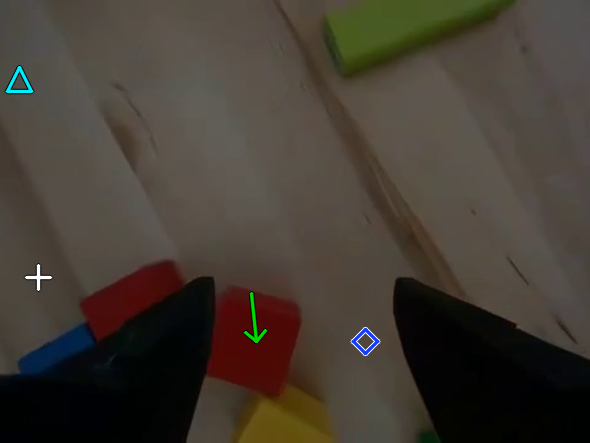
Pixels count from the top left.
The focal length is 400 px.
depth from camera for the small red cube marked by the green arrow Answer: Roughly 5.5 in.
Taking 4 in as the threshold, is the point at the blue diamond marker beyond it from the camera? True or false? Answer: True.
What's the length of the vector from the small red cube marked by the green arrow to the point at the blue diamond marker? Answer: Roughly 2.0 in.
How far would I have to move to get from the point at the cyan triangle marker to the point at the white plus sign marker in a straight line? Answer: Roughly 3.5 in.
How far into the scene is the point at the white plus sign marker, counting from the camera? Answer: Roughly 6.6 in.
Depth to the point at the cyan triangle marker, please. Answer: Roughly 6.7 in.
